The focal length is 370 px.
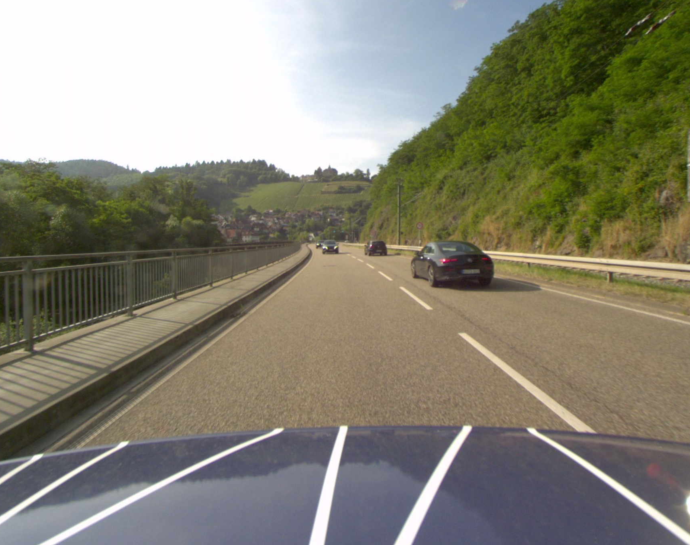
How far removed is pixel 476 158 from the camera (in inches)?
1877

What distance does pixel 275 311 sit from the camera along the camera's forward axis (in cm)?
907

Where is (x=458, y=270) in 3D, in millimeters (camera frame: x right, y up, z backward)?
(2828, 59, -9186)

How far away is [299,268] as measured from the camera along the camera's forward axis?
22196 mm

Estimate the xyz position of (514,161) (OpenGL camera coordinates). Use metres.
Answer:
(18.76, 12.36, -39.66)

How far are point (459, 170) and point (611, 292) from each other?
48.7 metres

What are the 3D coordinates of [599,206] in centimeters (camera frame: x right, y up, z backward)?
(1483, 389, -2109)

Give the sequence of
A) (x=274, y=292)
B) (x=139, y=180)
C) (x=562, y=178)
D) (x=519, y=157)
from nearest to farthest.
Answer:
(x=274, y=292)
(x=562, y=178)
(x=519, y=157)
(x=139, y=180)

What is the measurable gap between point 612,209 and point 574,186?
20.0ft

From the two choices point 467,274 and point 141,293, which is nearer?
point 141,293

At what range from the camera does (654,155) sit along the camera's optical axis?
1801 centimetres

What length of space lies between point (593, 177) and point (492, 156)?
87.5ft

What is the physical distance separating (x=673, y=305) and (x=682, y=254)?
1160 cm

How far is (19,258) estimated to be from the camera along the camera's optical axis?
95.5 ft

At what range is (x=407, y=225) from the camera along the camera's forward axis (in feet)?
222

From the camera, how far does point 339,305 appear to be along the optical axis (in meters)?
9.34

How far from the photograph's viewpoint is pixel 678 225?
54.2 ft

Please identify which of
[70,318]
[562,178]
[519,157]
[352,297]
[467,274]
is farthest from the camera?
[519,157]

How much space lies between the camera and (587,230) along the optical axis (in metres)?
22.4

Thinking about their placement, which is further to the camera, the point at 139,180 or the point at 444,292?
the point at 139,180

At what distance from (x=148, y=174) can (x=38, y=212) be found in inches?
1665

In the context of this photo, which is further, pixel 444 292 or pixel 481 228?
pixel 481 228

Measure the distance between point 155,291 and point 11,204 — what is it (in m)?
37.7
